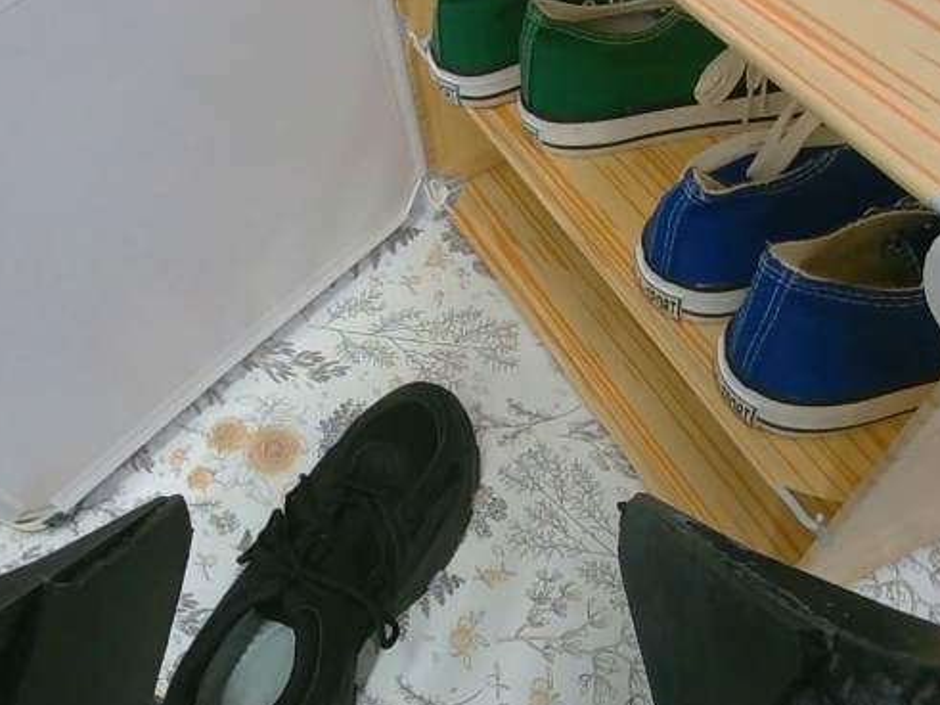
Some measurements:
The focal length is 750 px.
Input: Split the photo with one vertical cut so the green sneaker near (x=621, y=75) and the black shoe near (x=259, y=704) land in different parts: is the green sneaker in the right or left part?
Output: right
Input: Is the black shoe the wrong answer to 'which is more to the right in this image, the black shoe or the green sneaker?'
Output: yes
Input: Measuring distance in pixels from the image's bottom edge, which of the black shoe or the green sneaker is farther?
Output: the green sneaker
